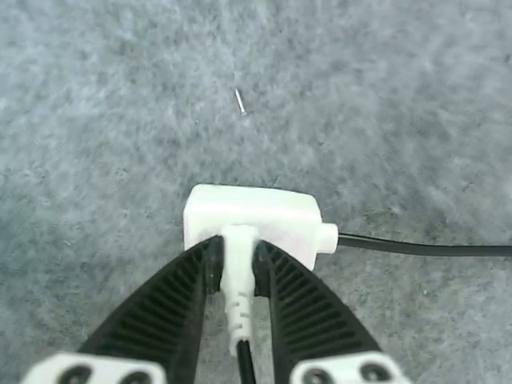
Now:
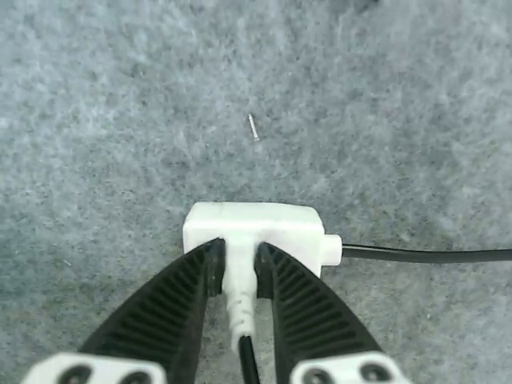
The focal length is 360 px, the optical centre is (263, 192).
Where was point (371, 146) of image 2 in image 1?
[357, 118]
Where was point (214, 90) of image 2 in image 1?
[200, 66]
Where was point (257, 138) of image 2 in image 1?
[244, 113]
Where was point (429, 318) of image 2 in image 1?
[426, 294]
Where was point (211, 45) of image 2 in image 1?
[195, 21]
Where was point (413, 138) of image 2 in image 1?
[399, 107]
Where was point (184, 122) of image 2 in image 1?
[173, 99]
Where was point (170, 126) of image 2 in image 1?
[159, 104]
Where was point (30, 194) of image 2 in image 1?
[28, 174]
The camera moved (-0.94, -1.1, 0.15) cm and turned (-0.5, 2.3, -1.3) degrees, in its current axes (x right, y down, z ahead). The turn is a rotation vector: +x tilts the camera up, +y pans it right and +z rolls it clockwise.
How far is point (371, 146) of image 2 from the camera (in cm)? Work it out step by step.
In image 1: (357, 118)
Lens distortion: small
With the camera's turn undone = (357, 118) rotated by (0.5, -2.3, 1.3) degrees = (344, 117)
Disparity in y = 117 - 146 = -29 px
Pixels from centre = 117 - 192 = -75 px
Depth = (focal length * move down - pixels from centre * move ahead) / disparity = (360 * (-1.1) - (-75) * 0.15) / (-29) = (-396 - (-11.25)) / (-29) = -384.75 / (-29) = 13.3 cm
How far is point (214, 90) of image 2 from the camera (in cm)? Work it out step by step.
In image 1: (200, 66)
Lens distortion: small
With the camera's turn undone = (200, 66) rotated by (0.5, -2.3, 1.3) degrees = (188, 60)
Disparity in y = 60 - 90 = -30 px
Pixels from centre = 60 - 192 = -132 px
Depth = (focal length * move down - pixels from centre * move ahead) / disparity = (360 * (-1.1) - (-132) * 0.15) / (-30) = (-396 - (-19.8)) / (-30) = -376.2 / (-30) = 12.5 cm
